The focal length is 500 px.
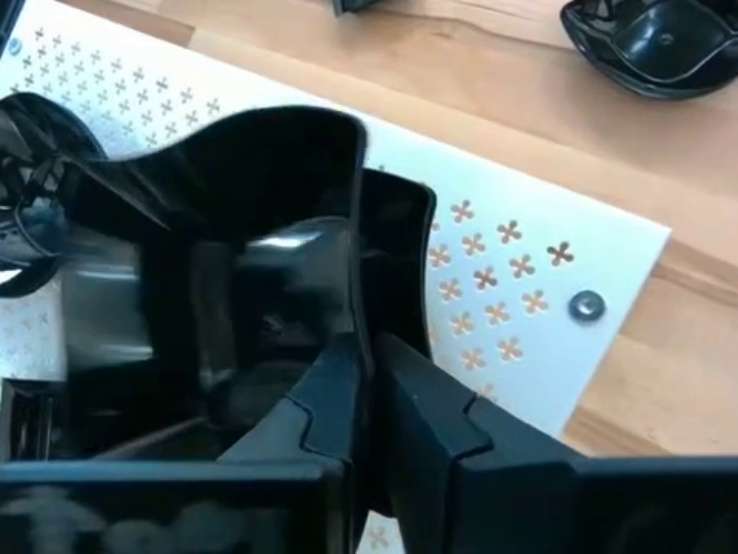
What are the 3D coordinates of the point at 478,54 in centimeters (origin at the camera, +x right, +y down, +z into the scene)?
(7.0, -14.3, 32.7)

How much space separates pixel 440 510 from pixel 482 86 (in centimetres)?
30.6

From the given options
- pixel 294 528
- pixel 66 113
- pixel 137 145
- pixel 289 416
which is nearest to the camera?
pixel 294 528

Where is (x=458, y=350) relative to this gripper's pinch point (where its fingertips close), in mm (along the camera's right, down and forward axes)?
(26, 5, 48)

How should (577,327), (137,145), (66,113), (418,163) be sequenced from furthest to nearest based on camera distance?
(137,145) → (66,113) → (418,163) → (577,327)

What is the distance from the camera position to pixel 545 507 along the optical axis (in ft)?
0.138

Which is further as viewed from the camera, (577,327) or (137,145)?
(137,145)

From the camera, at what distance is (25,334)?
0.222 m

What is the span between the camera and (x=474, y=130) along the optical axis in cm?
32.3

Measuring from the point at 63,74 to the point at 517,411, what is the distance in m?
0.254

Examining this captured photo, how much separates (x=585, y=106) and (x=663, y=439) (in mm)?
188

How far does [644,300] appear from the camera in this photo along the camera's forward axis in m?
0.281

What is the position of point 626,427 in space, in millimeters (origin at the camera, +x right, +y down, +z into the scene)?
(136, 79, 276)

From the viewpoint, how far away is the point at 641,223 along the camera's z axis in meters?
0.146

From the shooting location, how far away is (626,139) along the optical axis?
0.964ft

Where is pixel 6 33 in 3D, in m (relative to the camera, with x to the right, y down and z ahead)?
(-0.366, -0.247, 0.472)

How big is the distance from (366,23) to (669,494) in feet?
1.231

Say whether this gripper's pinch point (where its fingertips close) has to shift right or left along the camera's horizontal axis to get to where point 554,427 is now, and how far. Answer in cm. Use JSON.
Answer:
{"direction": "right", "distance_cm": 5.1}

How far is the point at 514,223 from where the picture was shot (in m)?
0.157

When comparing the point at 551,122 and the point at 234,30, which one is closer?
the point at 551,122

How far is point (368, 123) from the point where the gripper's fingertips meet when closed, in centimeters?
9.8

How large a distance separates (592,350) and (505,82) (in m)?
0.226

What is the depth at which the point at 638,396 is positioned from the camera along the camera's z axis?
0.906ft

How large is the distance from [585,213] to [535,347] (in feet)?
0.136

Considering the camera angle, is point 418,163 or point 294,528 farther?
point 418,163

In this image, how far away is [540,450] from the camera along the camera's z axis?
0.203 feet

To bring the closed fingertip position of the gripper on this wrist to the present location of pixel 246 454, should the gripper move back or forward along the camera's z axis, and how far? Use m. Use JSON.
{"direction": "back", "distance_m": 0.052}
